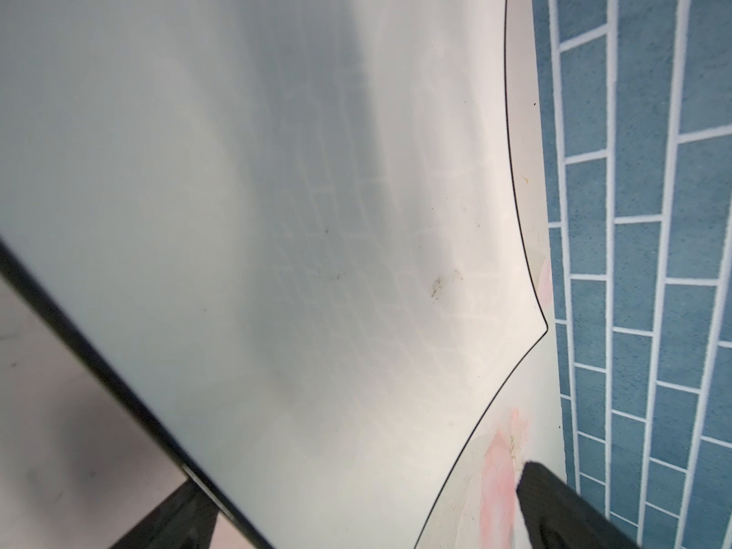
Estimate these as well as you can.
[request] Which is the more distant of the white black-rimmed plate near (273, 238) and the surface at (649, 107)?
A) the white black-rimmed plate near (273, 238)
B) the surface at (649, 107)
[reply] B
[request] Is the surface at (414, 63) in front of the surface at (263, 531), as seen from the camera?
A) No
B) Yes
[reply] A
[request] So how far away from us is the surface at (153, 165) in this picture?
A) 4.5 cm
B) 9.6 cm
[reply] B
